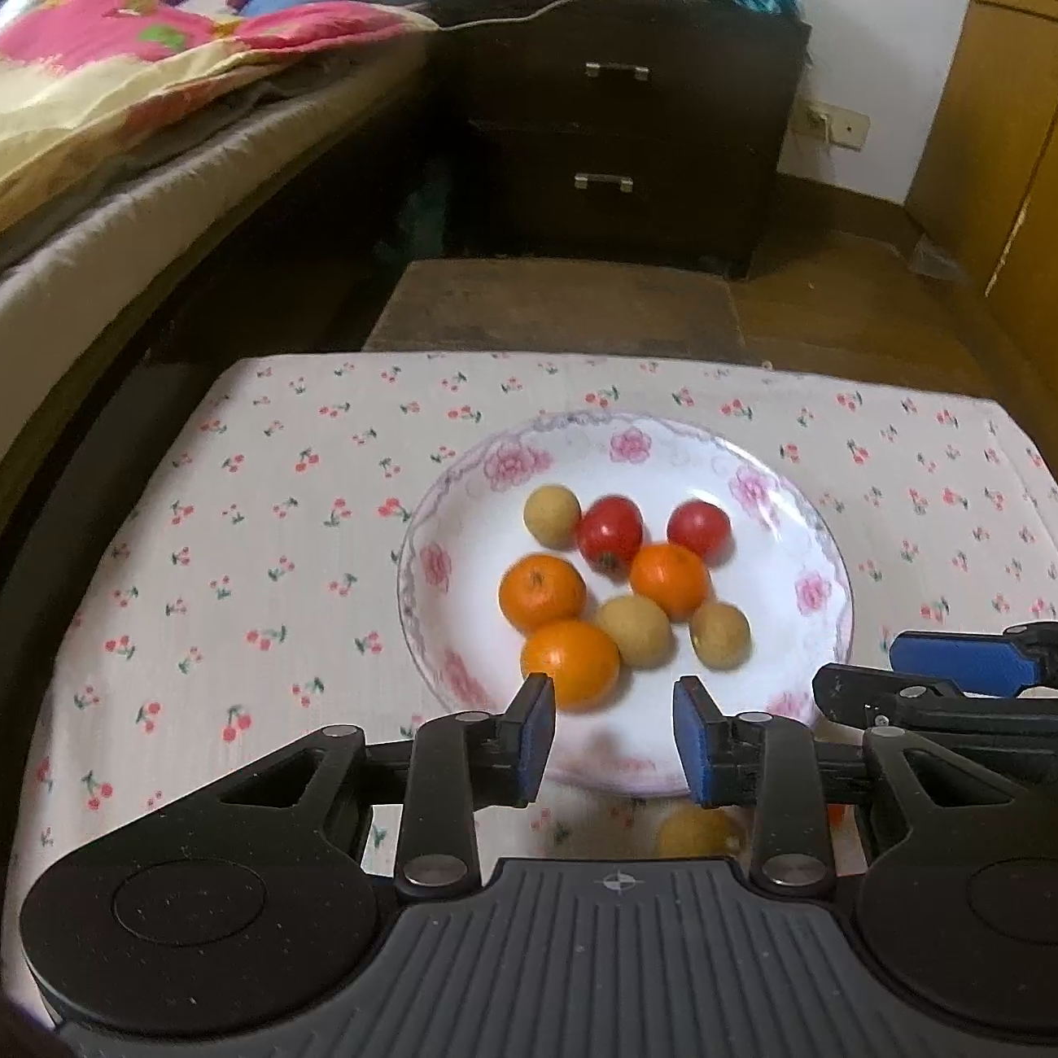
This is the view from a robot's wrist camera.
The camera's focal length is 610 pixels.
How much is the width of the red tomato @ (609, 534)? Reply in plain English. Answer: 28 millimetres, roughly.
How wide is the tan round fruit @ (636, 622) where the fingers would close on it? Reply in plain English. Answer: I'd estimate 32 millimetres.
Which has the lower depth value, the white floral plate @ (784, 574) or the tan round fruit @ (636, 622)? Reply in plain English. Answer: The tan round fruit is closest.
